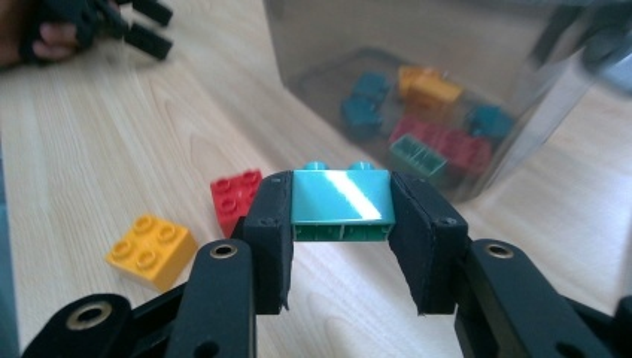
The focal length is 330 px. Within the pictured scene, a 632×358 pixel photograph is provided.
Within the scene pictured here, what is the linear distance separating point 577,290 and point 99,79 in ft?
1.349

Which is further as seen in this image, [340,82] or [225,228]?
[340,82]

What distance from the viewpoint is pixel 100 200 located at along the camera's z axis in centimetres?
21.5

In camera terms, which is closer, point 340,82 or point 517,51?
point 517,51

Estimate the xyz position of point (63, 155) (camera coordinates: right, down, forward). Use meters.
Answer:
(-0.192, -0.018, 0.246)

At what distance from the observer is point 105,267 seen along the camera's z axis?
7.16 inches

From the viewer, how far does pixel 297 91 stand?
272mm

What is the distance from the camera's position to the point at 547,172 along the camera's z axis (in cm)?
21.9

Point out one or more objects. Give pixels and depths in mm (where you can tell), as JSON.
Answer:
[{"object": "clear bin", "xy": [447, 44]}, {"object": "red brick", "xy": [233, 196], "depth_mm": 188}, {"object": "teal brick", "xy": [340, 196], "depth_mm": 99}]

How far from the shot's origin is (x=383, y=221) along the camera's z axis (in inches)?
3.72

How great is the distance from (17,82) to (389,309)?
40.1 centimetres

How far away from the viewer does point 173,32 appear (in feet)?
1.260

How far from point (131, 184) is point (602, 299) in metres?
0.285

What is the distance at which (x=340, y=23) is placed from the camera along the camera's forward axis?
0.180 meters

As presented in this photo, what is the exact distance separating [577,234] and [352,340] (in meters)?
0.146

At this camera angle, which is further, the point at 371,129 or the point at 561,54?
the point at 371,129

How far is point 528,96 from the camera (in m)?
0.129

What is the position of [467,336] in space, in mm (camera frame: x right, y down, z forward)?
(31, 32, 66)
